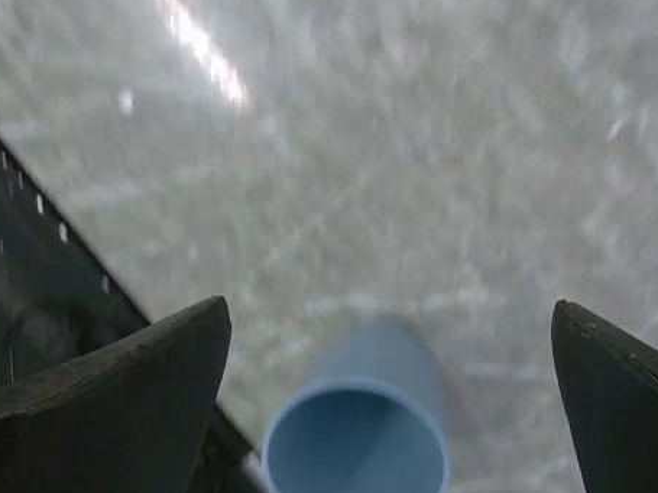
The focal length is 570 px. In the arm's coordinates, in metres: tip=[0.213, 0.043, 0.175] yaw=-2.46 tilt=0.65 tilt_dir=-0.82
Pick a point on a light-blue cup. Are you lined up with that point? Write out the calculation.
Light-blue cup: at (356, 464)
Where the gripper would land if lowered straight down: (417, 208)
Offset right in the picture ≈ -0.027 m
Offset up in the picture ≈ -0.117 m
Picture right, in the arm's axes = (cos(yaw), sin(yaw)) = (cos(-2.46), sin(-2.46)) = (-0.777, -0.630)
Picture up, in the arm's axes = (-sin(yaw), cos(yaw)) = (0.630, -0.777)
Move = offset right · picture right + offset up · picture up = -0.027 · (-0.777, -0.630) + (-0.117) · (0.630, -0.777) = (-0.053, 0.108) m
New position = tip + move = (0.213, 0.043) + (-0.053, 0.108) = (0.160, 0.151) m
Distance to move = √((-0.053)² + 0.108²) = 0.120 m
Lined up (within 0.02 m)? 0.120 ≥ 0.02, so no
